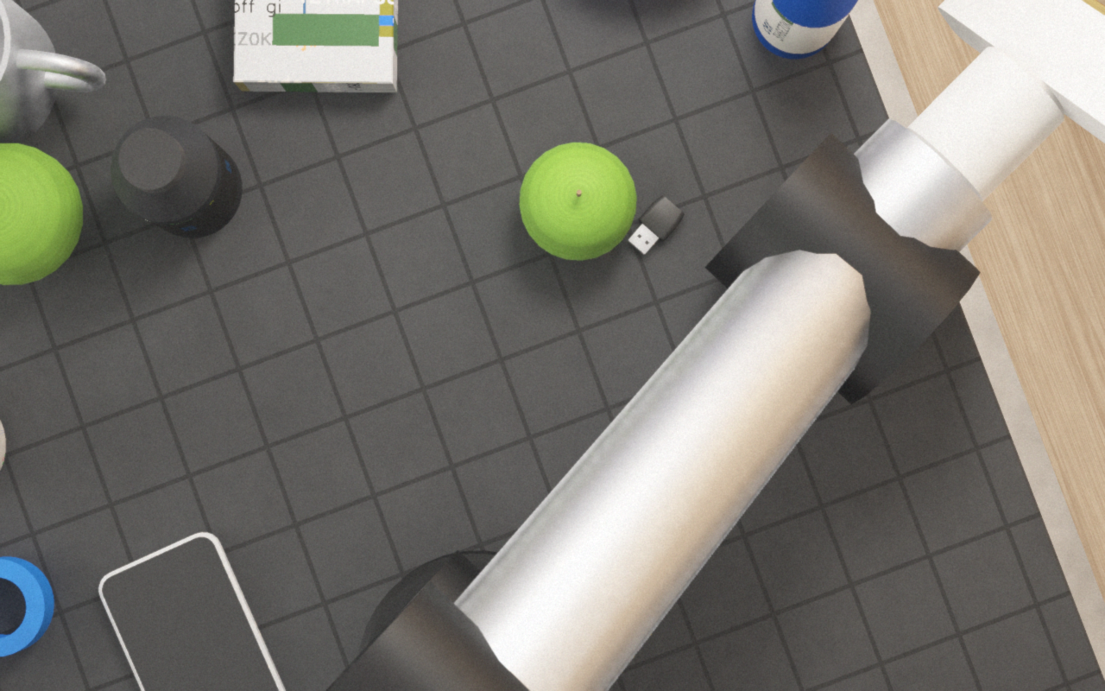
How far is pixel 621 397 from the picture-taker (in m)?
1.013

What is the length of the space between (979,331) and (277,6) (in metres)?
1.128

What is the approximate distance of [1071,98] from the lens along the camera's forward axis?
904 mm

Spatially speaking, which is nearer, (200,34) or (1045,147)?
(200,34)

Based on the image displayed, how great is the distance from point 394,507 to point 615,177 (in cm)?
21.3

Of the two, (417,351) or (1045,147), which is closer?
(417,351)

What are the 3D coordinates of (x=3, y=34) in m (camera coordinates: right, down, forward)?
(-0.297, -0.168, 1.018)

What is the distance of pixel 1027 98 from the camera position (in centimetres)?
91.8

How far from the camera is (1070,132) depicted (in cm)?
150.2

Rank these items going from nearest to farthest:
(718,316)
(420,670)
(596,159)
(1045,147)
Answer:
(420,670) < (718,316) < (596,159) < (1045,147)

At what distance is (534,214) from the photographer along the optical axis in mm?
970

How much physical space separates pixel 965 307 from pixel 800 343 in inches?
43.95

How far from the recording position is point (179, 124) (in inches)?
36.86

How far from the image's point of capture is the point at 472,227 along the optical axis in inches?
40.04

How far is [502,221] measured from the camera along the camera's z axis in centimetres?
101.7

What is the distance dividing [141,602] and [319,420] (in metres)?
0.134

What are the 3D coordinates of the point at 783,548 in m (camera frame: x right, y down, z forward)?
(0.124, 0.108, 1.009)
